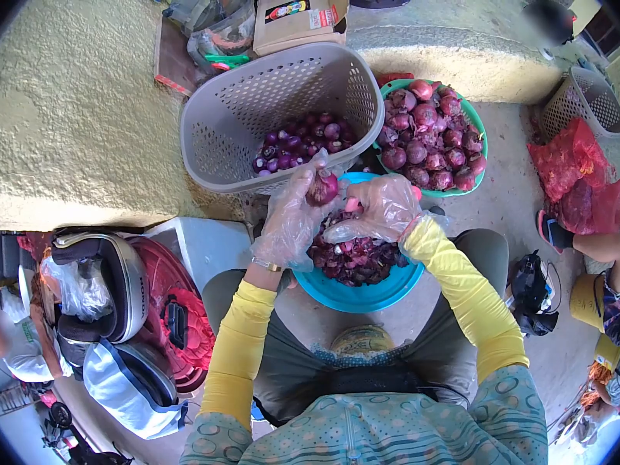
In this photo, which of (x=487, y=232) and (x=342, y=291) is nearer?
(x=487, y=232)

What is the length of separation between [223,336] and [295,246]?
0.177 meters

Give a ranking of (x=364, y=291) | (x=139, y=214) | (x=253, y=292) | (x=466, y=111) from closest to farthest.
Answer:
(x=253, y=292) < (x=139, y=214) < (x=466, y=111) < (x=364, y=291)

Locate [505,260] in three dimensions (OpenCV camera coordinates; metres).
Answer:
(0.327, 0.046, 0.299)

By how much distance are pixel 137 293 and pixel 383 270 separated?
0.686 m

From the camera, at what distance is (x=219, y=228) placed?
71.2 centimetres

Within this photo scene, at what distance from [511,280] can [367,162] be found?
2.355 feet

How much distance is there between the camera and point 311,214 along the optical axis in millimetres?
360

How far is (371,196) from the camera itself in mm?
307

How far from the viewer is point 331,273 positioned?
781 mm

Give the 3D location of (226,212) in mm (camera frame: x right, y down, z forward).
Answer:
(-272, -64, 751)

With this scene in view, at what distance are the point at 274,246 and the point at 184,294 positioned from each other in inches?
12.05

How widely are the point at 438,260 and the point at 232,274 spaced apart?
0.346m

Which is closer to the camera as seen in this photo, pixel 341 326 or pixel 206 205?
pixel 206 205

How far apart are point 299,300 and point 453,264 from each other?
2.136ft

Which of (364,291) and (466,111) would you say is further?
(364,291)

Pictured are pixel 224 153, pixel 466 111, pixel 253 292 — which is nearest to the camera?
pixel 253 292

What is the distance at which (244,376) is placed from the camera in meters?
0.312

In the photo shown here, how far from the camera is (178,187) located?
513 millimetres

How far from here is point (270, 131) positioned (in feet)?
2.667

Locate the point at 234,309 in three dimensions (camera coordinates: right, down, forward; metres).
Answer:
(-0.110, 0.113, 0.327)

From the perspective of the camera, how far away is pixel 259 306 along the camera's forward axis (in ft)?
1.076

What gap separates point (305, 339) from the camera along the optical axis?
2.756 feet
